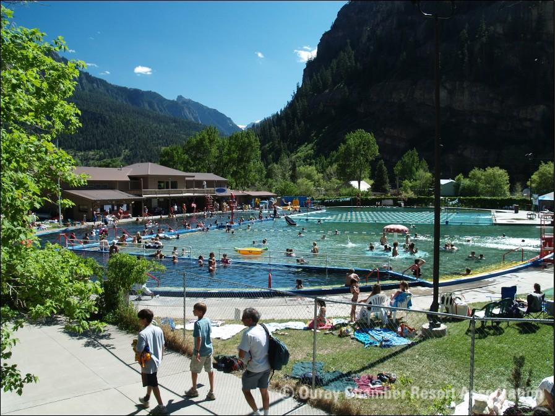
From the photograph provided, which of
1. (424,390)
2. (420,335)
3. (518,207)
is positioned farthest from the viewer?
(518,207)

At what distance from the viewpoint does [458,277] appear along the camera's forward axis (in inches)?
744

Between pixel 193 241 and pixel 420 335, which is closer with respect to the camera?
pixel 420 335

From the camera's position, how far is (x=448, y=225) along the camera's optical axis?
49.2 metres

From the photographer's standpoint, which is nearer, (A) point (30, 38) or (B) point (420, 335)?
(A) point (30, 38)

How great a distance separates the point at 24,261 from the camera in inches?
212

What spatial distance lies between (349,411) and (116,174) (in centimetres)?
6082

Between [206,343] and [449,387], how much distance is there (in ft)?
12.8

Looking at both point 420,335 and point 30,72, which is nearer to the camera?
point 30,72

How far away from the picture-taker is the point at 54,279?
5.50 metres

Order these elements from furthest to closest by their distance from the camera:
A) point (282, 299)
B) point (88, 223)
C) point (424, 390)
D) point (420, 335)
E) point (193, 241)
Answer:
point (88, 223) → point (193, 241) → point (282, 299) → point (420, 335) → point (424, 390)

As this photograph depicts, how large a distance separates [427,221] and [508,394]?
5031cm

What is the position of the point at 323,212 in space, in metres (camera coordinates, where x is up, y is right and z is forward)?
(-0.71, 8.04, 71.69)

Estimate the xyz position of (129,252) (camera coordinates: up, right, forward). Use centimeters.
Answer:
(-294, -987, 2714)

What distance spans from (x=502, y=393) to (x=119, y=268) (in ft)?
29.9

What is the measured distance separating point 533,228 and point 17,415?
161 feet

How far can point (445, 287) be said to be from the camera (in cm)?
1716

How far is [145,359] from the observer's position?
19.5 feet

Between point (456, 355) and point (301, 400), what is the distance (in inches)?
150

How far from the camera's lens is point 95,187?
57.0 m

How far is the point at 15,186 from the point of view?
197 inches

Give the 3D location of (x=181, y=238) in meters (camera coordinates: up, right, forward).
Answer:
(-2.85, -9.10, 38.75)

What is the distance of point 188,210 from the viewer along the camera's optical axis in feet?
228
